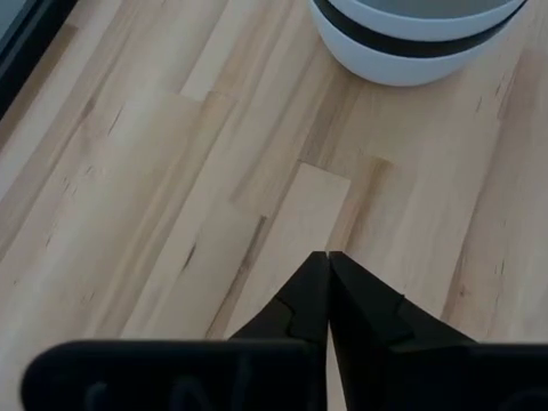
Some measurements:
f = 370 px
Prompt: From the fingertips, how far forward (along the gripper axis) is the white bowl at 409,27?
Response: 14.0cm ahead.

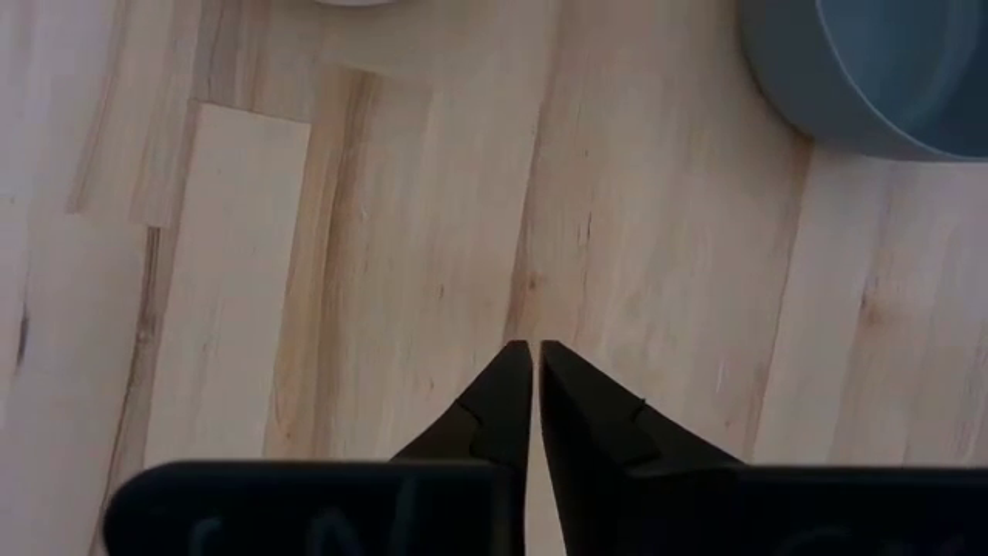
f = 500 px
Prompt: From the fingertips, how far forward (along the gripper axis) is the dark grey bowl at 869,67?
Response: 17.1cm ahead.

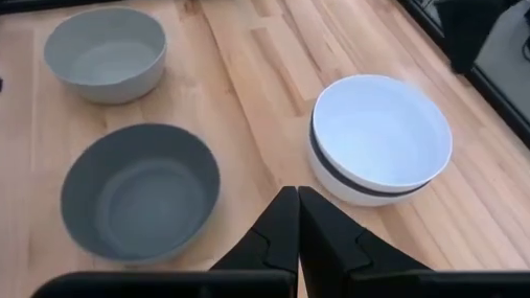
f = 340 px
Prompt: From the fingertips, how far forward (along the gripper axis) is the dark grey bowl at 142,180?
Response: 27.4cm ahead.

